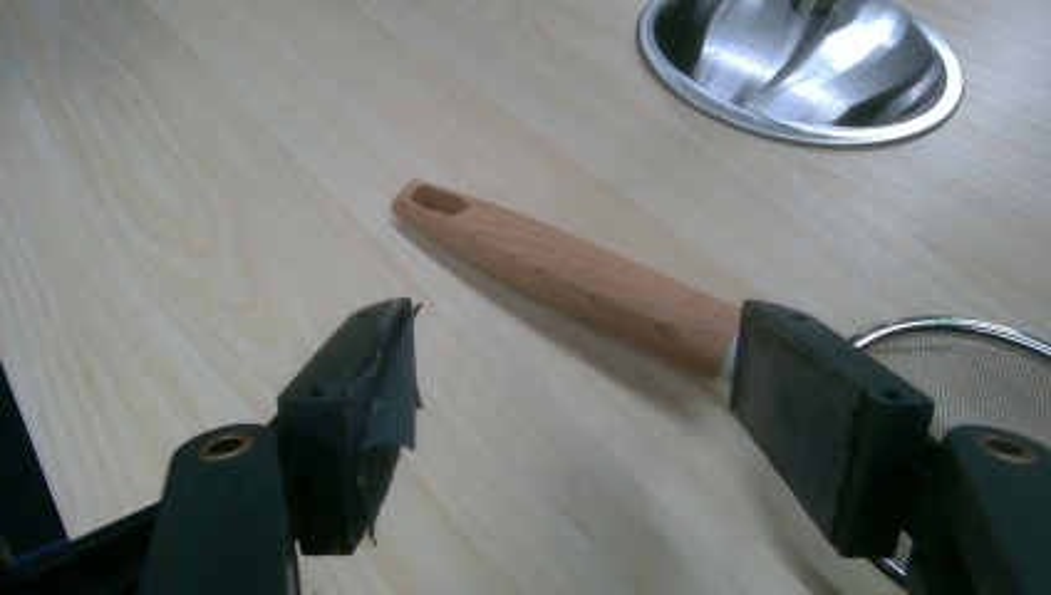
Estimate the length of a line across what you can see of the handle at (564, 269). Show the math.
Real span ~ 2.1 cm
Edge pixels: (549, 303), (577, 240)
Span in the image = sqrt((577 - 549)**2 + (303 - 240)**2) = 69 px
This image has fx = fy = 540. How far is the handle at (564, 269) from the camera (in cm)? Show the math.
Depth = focal length * real span / span in the image = 540 * 2.1 / 69 = 16.4 cm
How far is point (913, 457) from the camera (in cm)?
6.6
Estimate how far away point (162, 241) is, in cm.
18.6
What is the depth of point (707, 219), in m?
0.19
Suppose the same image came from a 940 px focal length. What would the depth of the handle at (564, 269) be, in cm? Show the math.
Depth = focal length * real span / span in the image = 940 * 2.1 / 69 = 28.6 cm
